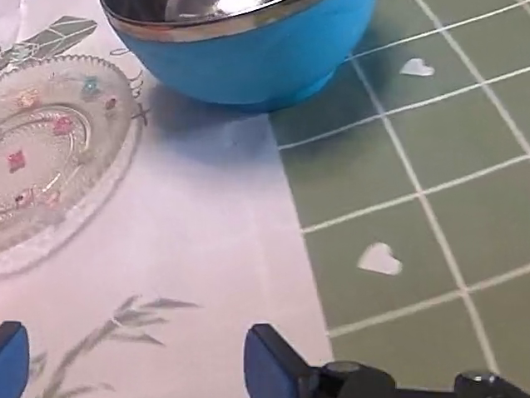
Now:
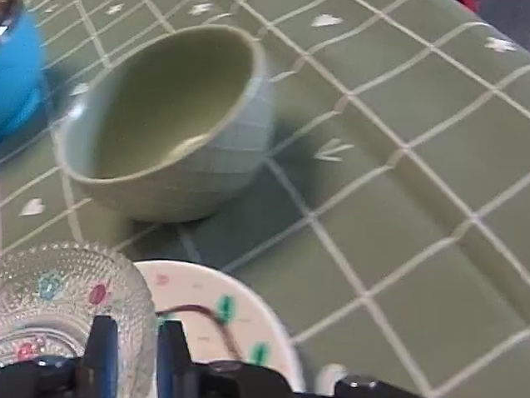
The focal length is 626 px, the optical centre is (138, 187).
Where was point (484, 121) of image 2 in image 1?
out of view
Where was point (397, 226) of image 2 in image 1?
out of view
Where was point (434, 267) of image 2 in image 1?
out of view
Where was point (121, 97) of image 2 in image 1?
out of view
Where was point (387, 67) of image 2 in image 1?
out of view
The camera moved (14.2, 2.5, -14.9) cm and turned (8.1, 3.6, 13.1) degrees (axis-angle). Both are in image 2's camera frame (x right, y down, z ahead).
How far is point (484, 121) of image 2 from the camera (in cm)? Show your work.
Same point in image 1: out of view, so can't triangulate
Estimated depth ≈ 22.9 cm
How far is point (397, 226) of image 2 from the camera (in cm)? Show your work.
Same point in image 1: out of view, so can't triangulate
Estimated depth ≈ 22.2 cm
